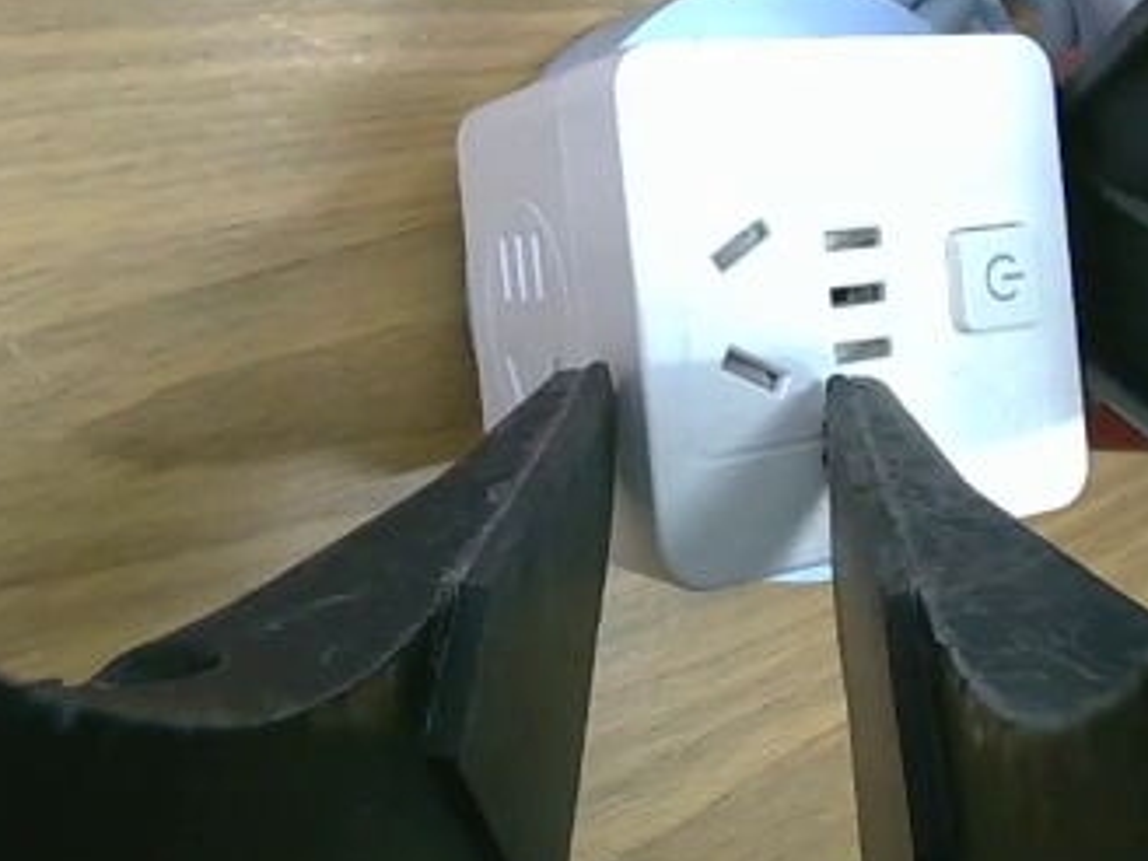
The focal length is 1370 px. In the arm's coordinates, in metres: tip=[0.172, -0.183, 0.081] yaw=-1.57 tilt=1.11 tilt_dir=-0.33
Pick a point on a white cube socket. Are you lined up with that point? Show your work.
White cube socket: at (782, 302)
Spot straight below the gripper: (718, 399)
Gap right in the picture ≈ 0.005 m
Gap up in the picture ≈ 0.011 m
Picture right, in the arm's axes = (cos(yaw), sin(yaw)) = (cos(-1.57), sin(-1.57)) = (0.001, -1.000)
Picture up, in the arm's axes = (-sin(yaw), cos(yaw)) = (1.000, 0.001)
Move = gap right × picture right + gap up × picture up = 0.005 × (0.001, -1.000) + 0.011 × (1.000, 0.001) = (0.011, -0.005) m
New position = tip + move = (0.172, -0.183) + (0.011, -0.005) = (0.183, -0.188) m
Distance to move = √(0.011² + (-0.005)²) = 0.012 m
Lined up (within 0.02 m)? 0.012 < 0.02, so yes
